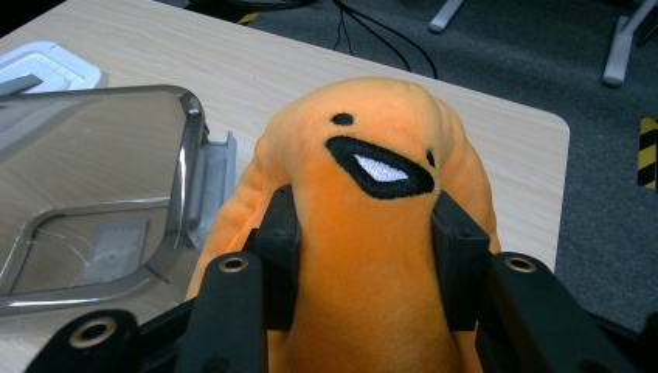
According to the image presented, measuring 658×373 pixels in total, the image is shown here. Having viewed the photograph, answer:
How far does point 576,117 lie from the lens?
1.274 metres

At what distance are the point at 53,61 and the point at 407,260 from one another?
60.4cm

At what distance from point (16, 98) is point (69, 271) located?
0.513ft

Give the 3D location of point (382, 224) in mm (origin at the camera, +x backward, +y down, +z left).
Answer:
(-75, 9, -12)

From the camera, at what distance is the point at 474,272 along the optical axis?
7.3 cm

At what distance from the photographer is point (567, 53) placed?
1.498 m

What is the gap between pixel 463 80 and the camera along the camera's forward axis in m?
1.402

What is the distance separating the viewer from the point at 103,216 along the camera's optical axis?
1.124ft

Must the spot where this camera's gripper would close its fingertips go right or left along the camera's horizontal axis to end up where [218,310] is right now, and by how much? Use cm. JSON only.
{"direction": "left", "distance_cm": 2.7}

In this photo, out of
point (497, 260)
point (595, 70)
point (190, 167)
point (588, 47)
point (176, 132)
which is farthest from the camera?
point (588, 47)

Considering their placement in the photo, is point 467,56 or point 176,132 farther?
point 467,56

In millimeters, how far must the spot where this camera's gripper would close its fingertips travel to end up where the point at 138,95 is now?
224

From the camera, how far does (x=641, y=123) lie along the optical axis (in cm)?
125.7

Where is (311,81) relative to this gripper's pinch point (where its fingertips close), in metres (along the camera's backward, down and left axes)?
(-0.343, -0.148, 0.032)

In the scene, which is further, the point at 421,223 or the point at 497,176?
the point at 497,176

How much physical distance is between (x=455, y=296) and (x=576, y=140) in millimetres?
1442

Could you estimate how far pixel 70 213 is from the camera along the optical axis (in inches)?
13.55

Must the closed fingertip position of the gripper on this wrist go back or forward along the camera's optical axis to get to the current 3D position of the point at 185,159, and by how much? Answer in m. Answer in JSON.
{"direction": "forward", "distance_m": 0.109}

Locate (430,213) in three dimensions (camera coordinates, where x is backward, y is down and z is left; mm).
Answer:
(-79, 6, -24)

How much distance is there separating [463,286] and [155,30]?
0.605m

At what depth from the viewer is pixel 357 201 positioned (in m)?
0.076

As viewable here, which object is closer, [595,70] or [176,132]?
[176,132]

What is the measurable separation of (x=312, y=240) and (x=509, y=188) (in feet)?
1.130

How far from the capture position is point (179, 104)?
0.844 ft

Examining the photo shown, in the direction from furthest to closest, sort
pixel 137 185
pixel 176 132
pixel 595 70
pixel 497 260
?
1. pixel 595 70
2. pixel 137 185
3. pixel 176 132
4. pixel 497 260

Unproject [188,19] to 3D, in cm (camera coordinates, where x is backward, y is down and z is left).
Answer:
(-54.2, -26.9, 22.6)
